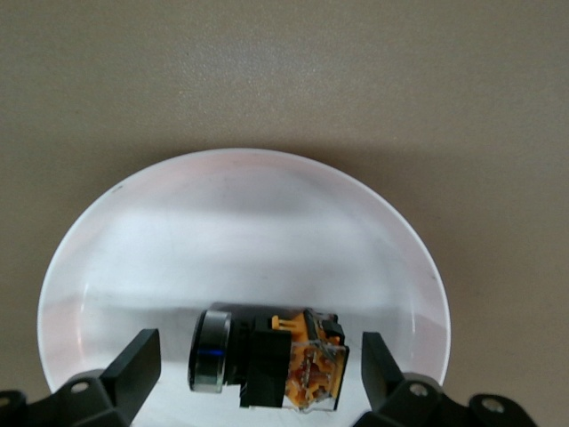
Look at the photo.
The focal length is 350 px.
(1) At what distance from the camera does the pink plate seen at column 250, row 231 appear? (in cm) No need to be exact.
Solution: 16 centimeters
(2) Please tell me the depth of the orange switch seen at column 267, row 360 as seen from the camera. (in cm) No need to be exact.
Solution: 14 centimeters
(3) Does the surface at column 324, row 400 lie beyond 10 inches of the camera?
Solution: nope
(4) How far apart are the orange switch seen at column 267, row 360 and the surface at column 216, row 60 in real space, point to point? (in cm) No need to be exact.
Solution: 13 centimeters
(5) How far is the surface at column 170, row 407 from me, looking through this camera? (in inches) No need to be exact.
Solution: 7 inches
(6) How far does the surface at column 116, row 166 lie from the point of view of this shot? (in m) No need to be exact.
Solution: 0.15 meters
